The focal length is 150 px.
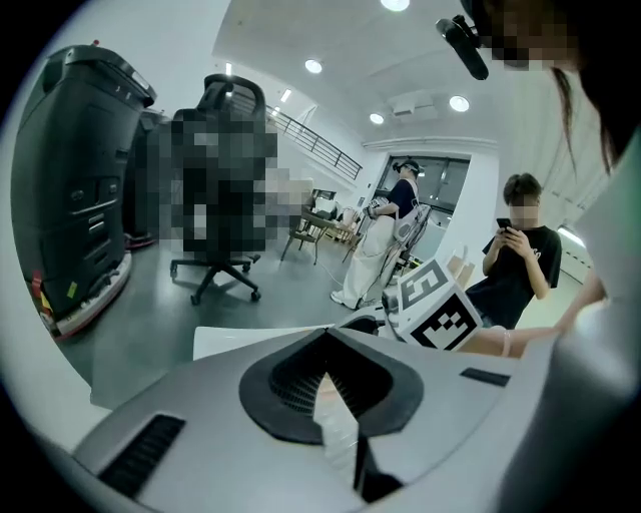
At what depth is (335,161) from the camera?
5639mm

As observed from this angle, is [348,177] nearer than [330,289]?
No

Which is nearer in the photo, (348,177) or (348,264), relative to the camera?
(348,264)

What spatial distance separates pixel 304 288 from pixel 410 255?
13.819 ft

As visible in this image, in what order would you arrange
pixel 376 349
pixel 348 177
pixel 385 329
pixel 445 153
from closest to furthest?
1. pixel 376 349
2. pixel 385 329
3. pixel 445 153
4. pixel 348 177

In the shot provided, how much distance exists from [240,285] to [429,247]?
4897mm

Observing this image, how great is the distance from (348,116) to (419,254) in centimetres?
570.7

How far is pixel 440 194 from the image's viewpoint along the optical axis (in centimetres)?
395.4

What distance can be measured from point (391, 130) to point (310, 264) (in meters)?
6.246

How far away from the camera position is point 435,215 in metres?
4.073

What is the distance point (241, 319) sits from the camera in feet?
2.645

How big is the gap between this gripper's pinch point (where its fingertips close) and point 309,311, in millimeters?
1154

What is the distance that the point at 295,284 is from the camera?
148.7 cm

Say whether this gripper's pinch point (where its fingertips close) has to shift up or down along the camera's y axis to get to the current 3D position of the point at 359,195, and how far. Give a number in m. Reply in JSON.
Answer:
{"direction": "up", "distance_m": 2.582}

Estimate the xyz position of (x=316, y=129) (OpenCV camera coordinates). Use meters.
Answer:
(-0.226, -4.770, 4.811)

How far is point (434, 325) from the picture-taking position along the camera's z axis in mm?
98

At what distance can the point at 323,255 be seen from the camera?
276.3 cm

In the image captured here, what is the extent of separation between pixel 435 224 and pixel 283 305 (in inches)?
194.20

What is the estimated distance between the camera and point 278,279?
1423 mm

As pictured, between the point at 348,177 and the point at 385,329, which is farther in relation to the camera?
the point at 348,177

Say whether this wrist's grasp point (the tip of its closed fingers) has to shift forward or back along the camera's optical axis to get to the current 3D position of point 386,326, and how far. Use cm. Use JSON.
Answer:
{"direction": "forward", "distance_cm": 5.6}

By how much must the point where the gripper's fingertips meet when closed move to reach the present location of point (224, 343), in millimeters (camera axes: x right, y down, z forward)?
(-156, 80, 76)

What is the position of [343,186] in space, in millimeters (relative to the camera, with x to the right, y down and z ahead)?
(909, -3072, 6478)

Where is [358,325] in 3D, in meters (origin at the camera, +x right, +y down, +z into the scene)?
(0.052, 0.105, 0.211)

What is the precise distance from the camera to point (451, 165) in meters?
3.659

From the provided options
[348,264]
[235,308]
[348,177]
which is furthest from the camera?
[348,177]

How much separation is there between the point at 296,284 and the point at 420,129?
621.0cm
